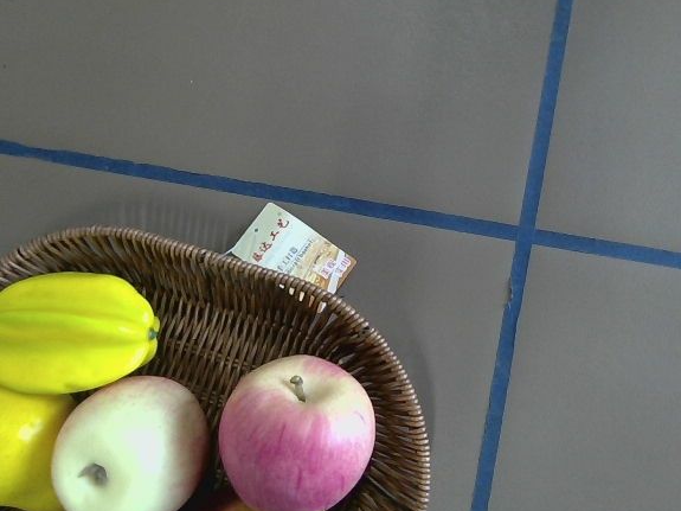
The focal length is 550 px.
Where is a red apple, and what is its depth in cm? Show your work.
Position in the image: (299, 425)
Endpoints: (219, 435), (374, 435)
Size in pixels = 374 − 219 = 155 px
True size ≈ 8.0 cm
Distance from the camera = focal length × true size ÷ size in pixels = 550 × 8.0 ÷ 155 = 28.4 cm
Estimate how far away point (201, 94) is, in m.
0.376
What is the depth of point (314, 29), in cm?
37.2
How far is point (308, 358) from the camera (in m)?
0.312
